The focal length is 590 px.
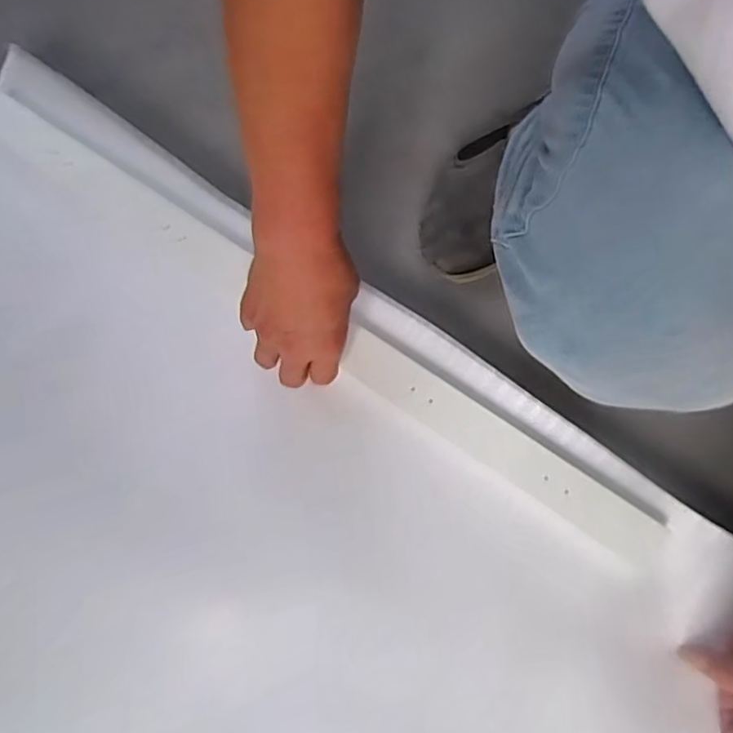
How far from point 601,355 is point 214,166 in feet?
1.612

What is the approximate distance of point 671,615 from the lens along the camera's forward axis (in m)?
0.484

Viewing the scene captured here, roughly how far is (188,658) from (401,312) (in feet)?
1.040

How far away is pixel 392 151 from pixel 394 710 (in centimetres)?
49.4

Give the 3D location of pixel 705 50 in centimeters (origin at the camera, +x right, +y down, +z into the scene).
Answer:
(11.6, -10.8, 18.9)

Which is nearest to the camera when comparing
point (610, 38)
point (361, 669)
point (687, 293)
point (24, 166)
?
point (687, 293)

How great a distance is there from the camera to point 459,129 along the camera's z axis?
1.946ft

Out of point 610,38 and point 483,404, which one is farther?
point 483,404

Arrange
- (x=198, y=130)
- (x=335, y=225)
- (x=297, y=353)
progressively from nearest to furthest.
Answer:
(x=335, y=225) → (x=297, y=353) → (x=198, y=130)

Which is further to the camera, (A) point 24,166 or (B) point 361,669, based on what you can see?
(A) point 24,166

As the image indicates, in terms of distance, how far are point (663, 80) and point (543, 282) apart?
0.096 m

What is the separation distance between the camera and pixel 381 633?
49.5 cm

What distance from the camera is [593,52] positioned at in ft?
0.853

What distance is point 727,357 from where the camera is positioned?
213 mm

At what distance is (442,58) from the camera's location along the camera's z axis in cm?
59.1

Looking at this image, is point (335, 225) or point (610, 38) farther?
point (335, 225)

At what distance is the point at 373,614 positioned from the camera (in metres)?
0.499

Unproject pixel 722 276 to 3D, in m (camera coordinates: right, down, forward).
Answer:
(0.124, -0.031, 0.198)

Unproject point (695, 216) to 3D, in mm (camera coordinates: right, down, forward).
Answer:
(116, -53, 201)

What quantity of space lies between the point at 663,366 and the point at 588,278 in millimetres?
44

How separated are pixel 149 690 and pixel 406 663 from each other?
195mm

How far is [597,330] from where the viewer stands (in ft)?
0.749

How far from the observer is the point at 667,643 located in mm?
485
